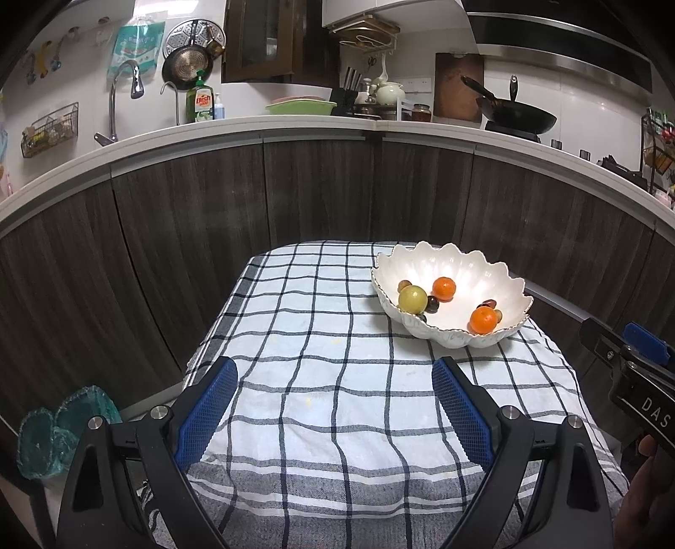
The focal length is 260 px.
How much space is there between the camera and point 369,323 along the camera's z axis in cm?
40.4

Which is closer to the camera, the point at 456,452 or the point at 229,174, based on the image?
the point at 456,452

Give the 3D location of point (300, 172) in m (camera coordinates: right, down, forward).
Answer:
(-0.100, -0.337, 0.704)

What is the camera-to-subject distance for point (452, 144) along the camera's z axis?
62.7 cm

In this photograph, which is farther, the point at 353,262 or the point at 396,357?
the point at 353,262

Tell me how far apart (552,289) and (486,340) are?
499 millimetres

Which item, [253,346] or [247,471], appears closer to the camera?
[247,471]

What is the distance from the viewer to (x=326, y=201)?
32.22 inches

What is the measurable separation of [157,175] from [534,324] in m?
0.835

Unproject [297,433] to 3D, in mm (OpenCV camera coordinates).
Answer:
(-39, 155, 242)

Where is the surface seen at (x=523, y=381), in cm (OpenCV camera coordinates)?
(26.8, 13.3, 27.7)

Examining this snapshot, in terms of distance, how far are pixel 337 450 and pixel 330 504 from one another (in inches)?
2.31

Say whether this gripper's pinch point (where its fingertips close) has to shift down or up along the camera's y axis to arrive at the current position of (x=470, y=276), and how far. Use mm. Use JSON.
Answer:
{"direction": "up", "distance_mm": 56}

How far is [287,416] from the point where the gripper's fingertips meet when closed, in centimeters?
17.7

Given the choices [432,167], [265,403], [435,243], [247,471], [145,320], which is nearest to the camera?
[247,471]

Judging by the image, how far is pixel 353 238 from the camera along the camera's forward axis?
98.4 centimetres

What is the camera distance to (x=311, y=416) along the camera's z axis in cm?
26.2

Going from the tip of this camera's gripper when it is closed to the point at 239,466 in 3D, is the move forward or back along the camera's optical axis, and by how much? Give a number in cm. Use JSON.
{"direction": "forward", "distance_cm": 6.3}

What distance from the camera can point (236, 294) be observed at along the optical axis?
0.451 meters

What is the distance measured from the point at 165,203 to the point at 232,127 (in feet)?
0.783

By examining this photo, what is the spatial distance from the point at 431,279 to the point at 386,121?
597mm

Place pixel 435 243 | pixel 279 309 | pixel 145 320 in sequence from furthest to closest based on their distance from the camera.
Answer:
1. pixel 435 243
2. pixel 145 320
3. pixel 279 309

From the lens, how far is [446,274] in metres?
0.498

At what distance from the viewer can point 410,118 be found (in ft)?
3.596

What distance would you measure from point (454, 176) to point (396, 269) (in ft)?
1.405

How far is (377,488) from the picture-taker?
0.187m

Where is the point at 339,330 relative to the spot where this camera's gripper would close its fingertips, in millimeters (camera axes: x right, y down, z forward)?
(8, 31, 259)
